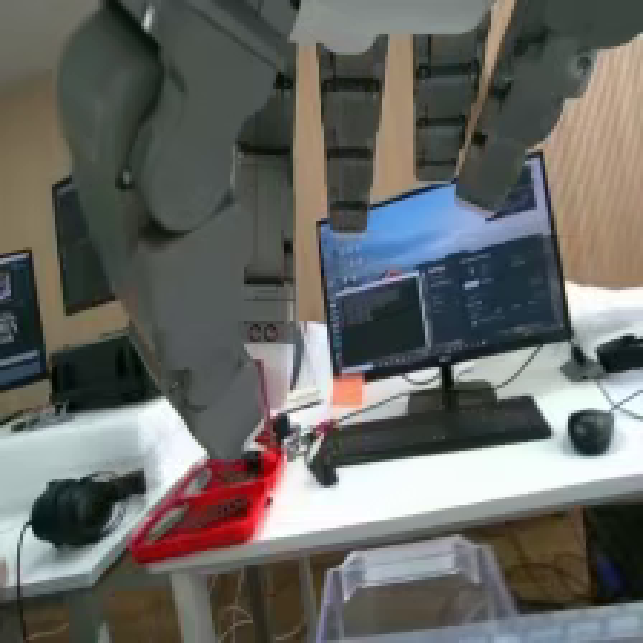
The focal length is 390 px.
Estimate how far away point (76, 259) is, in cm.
126.8
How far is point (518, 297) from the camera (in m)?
0.88
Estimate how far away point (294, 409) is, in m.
1.25
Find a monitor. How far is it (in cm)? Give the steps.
Position in the image: (432, 279)
Opposite edges: (324, 296), (554, 246)
Apparent span = √((554 - 324)² + (296 - 246)²) = 235 px
Real span ≈ 53.6 cm
Distance = focal length × real span / apparent span = 390 × 53.6 / 235 = 89.0 cm
